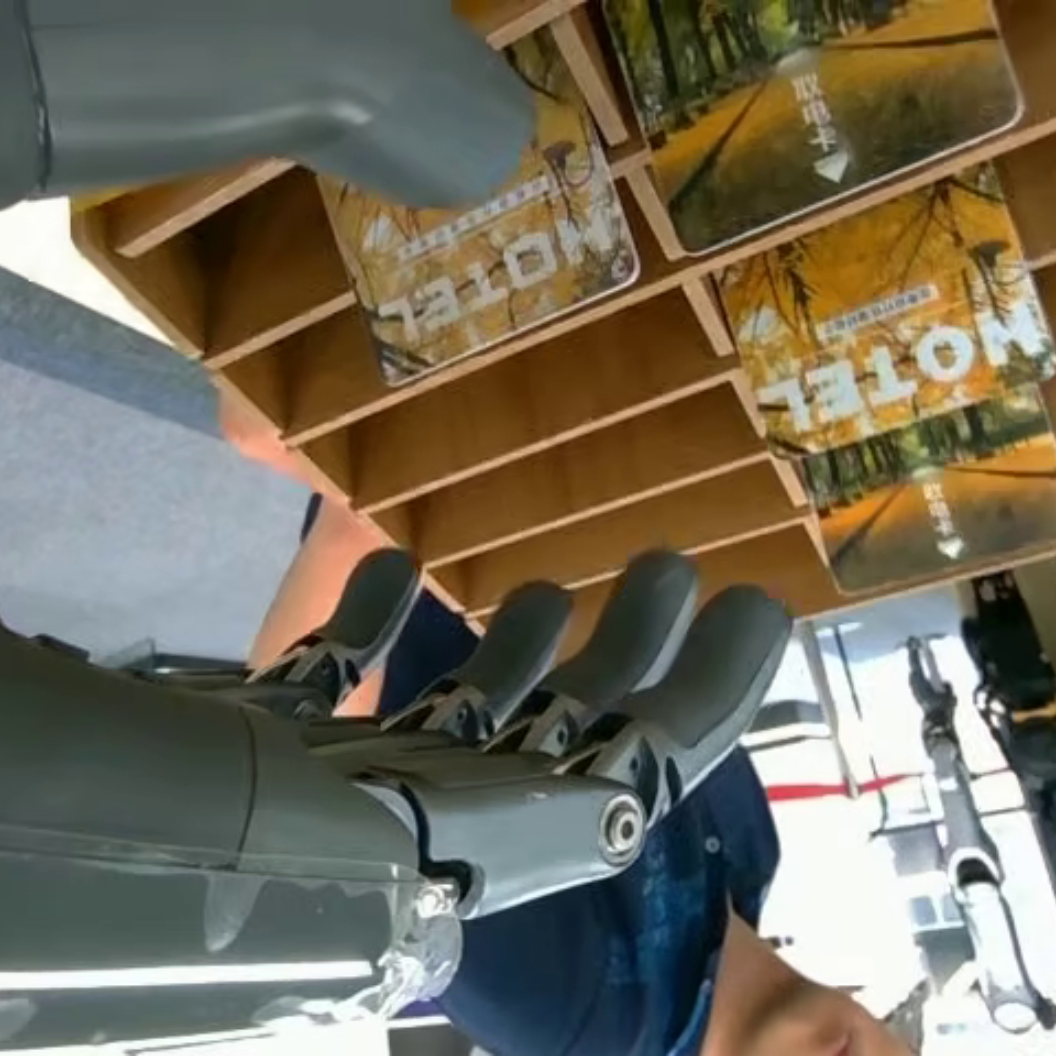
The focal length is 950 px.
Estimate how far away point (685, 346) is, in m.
0.20
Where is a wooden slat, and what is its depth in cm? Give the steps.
Position in the image: (698, 518)
Opposite edges: (460, 598), (781, 491)
Apparent size = sqrt((781 - 460)^2 + (598 - 491)^2) = 338 px
Physical size ≈ 9.1 cm
Depth = focal length * physical size / apparent size = 950 * 9.1 / 338 = 25.6 cm
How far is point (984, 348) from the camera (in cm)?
17.6
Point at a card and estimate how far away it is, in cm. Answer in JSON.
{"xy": [471, 273], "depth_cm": 17.2}
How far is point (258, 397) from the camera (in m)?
0.21
